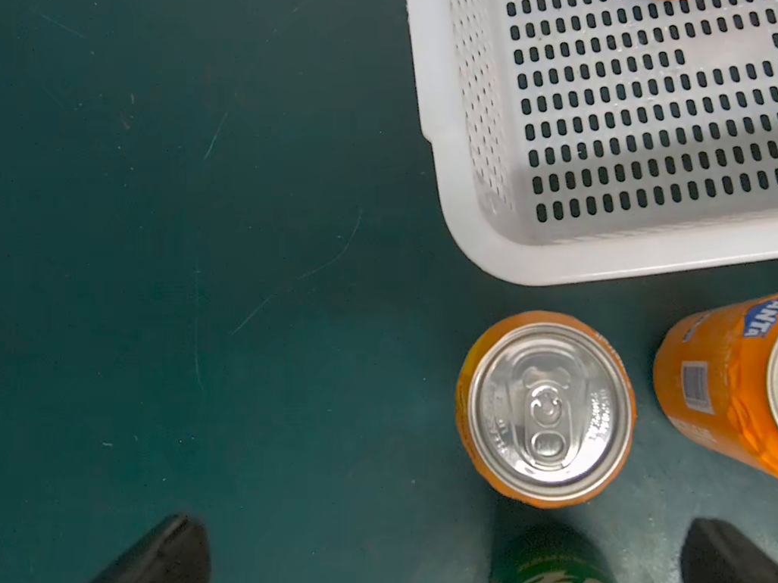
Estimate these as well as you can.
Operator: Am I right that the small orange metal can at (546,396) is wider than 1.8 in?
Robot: yep
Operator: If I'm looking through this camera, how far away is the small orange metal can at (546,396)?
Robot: 6.8 in
